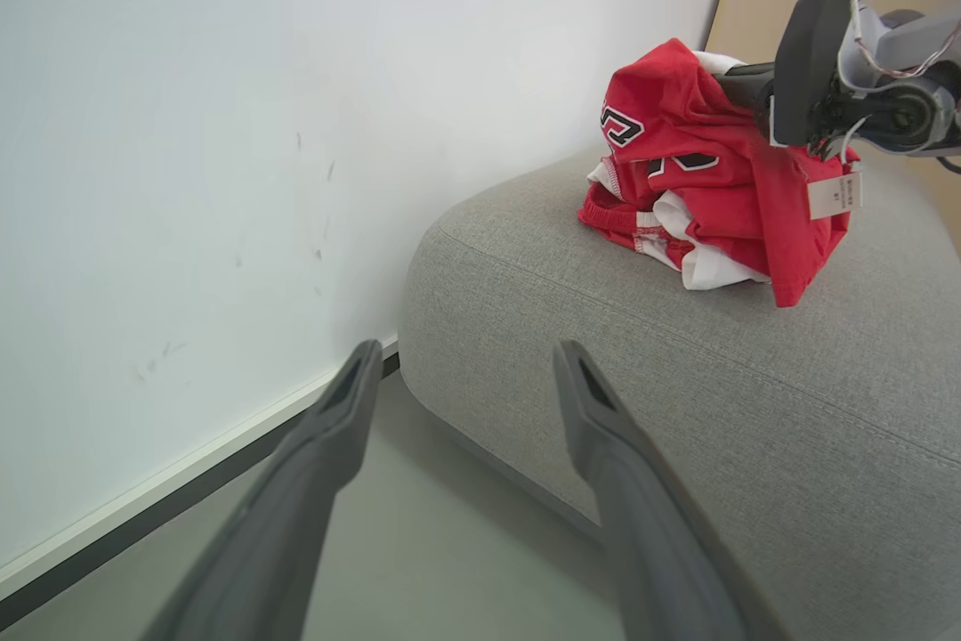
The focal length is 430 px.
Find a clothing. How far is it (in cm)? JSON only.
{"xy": [696, 179], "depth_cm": 31.6}
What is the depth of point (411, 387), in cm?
51.6
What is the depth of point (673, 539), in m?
0.069
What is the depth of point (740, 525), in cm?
32.4
